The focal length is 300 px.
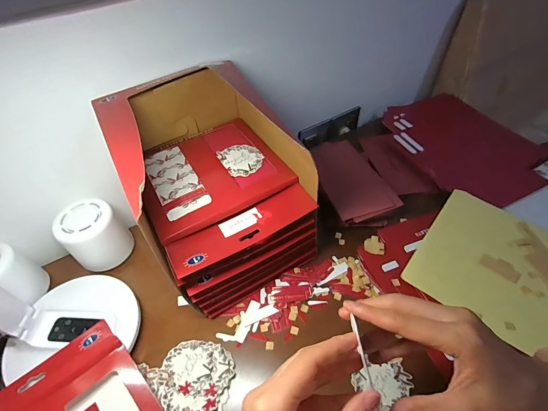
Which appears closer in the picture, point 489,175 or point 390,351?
point 390,351

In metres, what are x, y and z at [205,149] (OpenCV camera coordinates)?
(-0.102, -0.083, 0.460)

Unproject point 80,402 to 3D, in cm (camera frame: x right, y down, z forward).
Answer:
(-22.0, 22.5, 34.2)

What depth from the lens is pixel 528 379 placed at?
206 mm

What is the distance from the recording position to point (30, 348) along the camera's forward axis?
387mm

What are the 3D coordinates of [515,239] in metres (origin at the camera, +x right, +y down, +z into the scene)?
(0.376, 0.054, 0.467)

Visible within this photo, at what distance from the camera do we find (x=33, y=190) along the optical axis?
1.530 ft

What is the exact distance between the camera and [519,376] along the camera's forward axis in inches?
8.03

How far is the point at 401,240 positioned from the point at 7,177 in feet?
1.947

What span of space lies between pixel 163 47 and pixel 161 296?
624 millimetres

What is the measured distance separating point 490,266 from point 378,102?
49.1cm

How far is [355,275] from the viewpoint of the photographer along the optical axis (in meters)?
0.465

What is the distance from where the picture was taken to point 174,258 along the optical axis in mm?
356

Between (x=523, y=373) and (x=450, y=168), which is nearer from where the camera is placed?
(x=523, y=373)

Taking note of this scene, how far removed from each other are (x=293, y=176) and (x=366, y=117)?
0.463 m

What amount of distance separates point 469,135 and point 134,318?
87.8 centimetres

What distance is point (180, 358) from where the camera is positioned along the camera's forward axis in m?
0.392

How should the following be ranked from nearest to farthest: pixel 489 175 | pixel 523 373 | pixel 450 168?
pixel 523 373
pixel 489 175
pixel 450 168

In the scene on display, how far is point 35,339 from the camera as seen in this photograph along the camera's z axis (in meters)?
0.388

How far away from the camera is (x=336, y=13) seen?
71.9 centimetres

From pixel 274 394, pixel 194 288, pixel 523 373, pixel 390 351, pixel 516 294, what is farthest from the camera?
pixel 516 294

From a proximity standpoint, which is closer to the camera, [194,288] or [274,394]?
[274,394]
